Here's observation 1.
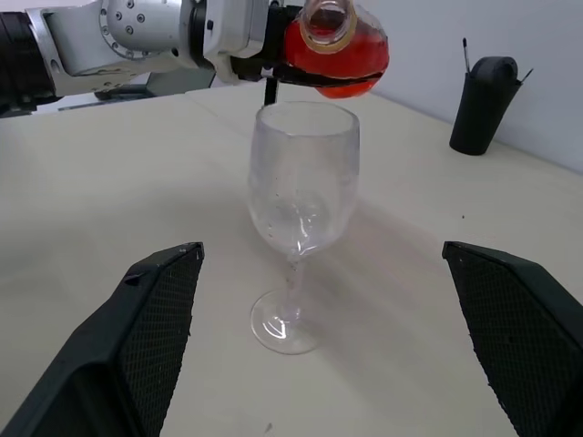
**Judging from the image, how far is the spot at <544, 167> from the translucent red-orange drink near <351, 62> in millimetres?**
504 mm

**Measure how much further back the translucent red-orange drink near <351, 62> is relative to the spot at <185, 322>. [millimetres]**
152 mm

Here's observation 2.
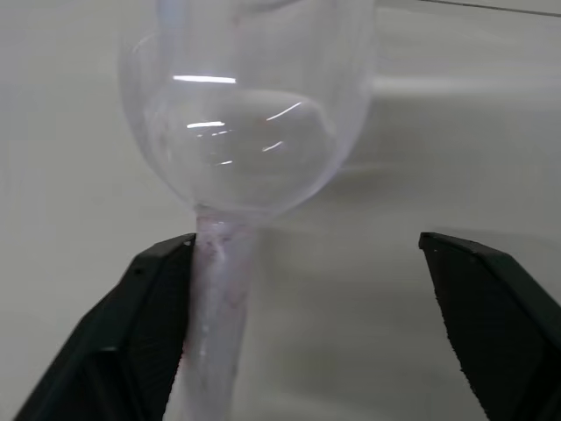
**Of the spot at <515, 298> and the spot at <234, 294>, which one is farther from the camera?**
the spot at <234, 294>

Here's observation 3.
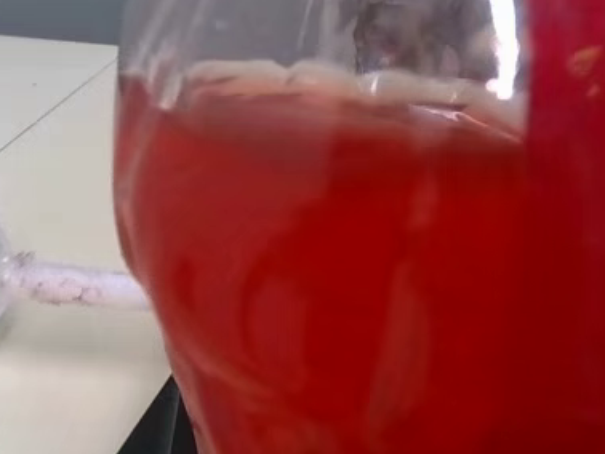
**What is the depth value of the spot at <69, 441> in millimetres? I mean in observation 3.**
195 mm

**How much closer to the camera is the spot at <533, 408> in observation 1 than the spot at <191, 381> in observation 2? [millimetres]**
24 mm

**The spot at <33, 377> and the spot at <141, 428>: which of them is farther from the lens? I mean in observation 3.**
the spot at <33, 377>

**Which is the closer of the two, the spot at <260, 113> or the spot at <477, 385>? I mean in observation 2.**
the spot at <477, 385>

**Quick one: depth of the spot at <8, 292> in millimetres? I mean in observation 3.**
196 mm

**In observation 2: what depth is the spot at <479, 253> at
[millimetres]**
77 mm

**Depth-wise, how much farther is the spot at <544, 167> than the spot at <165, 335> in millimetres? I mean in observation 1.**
502 mm

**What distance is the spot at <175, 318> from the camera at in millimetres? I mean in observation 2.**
77 mm

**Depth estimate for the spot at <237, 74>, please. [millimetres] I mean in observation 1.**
266 mm

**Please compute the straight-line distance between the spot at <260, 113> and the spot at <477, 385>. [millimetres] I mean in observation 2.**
98 mm

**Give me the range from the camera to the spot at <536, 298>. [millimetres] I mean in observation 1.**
68 mm

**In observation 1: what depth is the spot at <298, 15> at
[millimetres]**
236 mm

